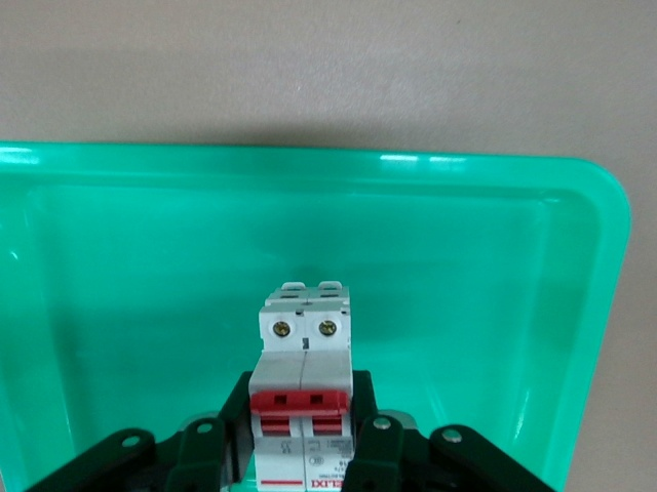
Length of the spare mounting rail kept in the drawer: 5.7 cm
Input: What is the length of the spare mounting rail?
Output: The spare mounting rail is 5.7 cm long.
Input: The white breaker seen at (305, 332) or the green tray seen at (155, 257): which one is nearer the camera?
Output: the white breaker
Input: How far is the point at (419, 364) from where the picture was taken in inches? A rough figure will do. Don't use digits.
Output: ten inches
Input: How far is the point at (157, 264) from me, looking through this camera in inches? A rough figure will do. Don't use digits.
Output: nine inches
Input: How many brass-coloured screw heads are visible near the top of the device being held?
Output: There are two brass-coloured screw heads.
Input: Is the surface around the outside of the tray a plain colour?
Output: Yes, it is plain.
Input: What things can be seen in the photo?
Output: A green tray, a white and red circuit breaker and black gripper fingers on a greyish surface.
